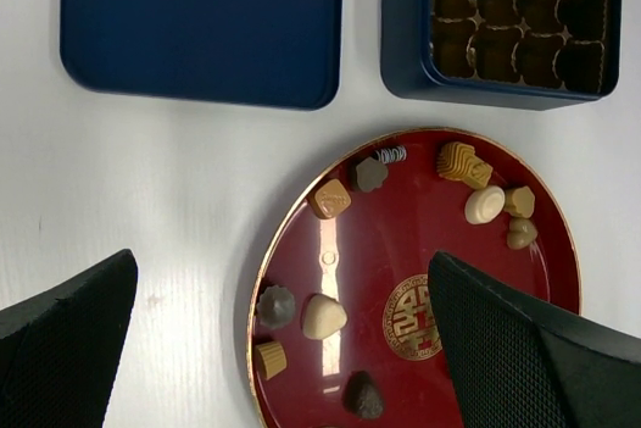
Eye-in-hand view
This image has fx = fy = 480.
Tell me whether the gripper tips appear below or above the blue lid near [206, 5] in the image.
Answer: In the image, the gripper tips are below the blue lid near [206, 5].
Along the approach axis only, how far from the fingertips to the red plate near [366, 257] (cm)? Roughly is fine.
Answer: Looks like 12 centimeters.
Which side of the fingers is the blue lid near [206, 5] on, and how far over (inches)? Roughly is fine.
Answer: 2 inches to the left or so.
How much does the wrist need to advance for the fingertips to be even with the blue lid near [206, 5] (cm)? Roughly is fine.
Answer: The blue lid near [206, 5] is 23 centimeters ahead.
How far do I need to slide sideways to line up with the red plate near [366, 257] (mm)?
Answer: Something like 61 millimeters to the right.
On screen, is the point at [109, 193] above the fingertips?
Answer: Yes.
